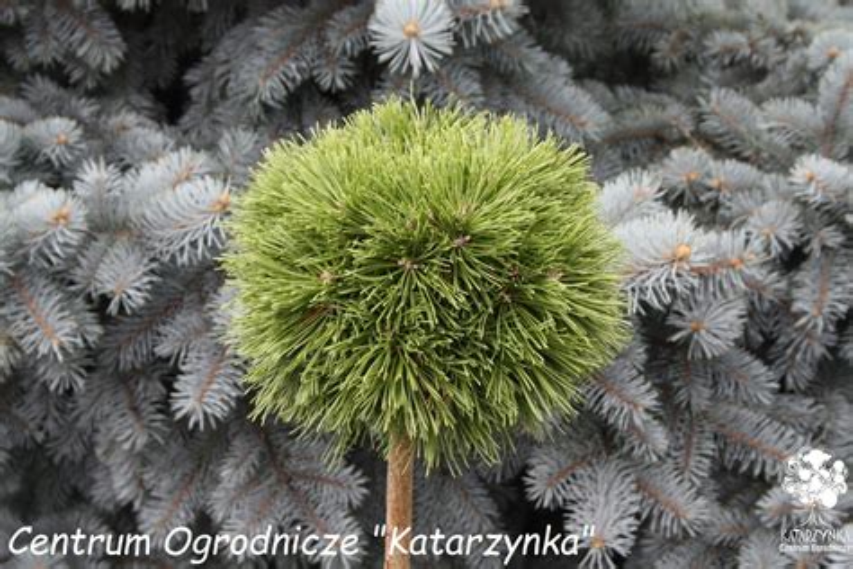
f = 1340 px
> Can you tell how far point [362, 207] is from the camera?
41 inches
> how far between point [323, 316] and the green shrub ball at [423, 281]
4 inches
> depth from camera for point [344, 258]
42 inches
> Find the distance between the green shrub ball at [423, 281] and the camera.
41 inches
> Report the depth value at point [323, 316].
42 inches
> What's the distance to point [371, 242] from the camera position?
41 inches
